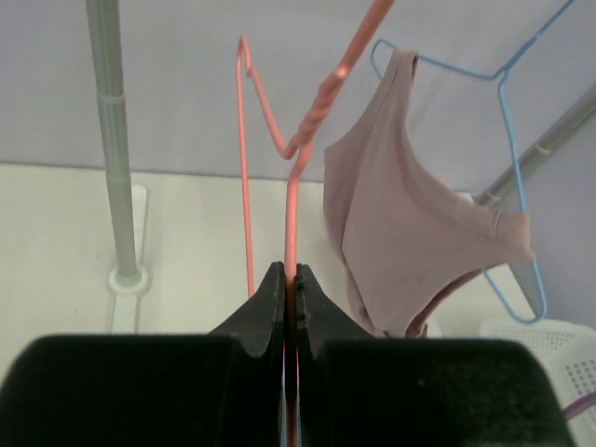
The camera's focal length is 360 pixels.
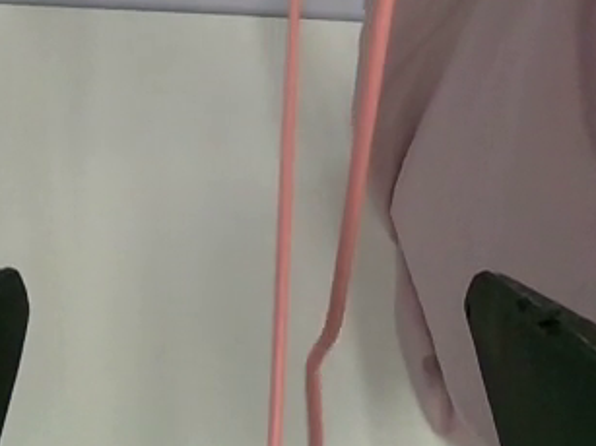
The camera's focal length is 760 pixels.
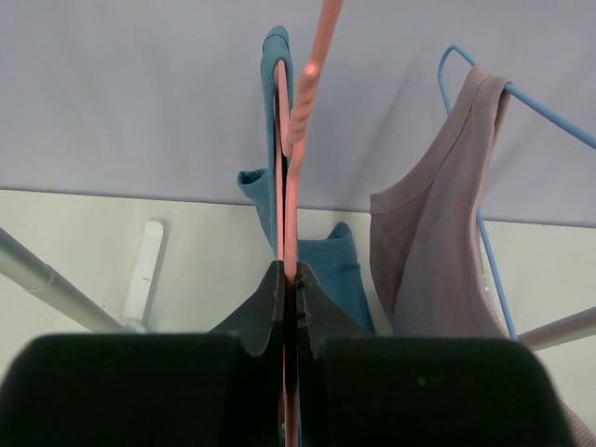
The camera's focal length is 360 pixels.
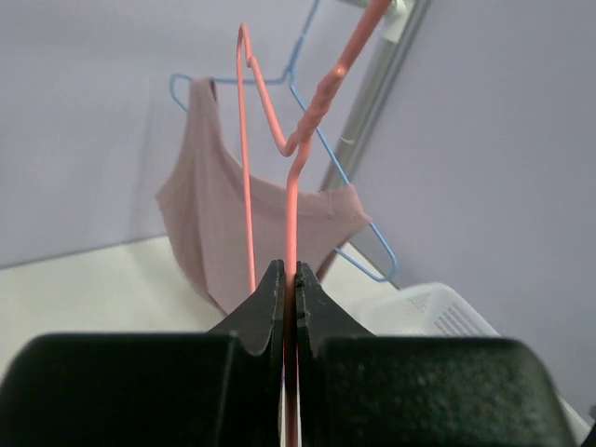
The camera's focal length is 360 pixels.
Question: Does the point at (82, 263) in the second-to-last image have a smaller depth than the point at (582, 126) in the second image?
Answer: Nope.

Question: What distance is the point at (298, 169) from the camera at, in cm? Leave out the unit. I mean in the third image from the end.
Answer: 61.0

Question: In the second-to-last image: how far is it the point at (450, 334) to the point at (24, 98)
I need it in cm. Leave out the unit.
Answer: 52.6

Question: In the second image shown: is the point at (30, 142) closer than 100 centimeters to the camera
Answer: Yep.

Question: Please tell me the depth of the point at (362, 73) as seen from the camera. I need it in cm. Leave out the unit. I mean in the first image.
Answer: 59.4

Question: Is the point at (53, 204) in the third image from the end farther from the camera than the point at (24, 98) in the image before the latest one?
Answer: Yep.

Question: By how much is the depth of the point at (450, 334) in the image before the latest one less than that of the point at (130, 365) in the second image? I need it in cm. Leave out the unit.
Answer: 22.9

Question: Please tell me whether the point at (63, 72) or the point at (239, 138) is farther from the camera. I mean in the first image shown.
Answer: point at (239, 138)

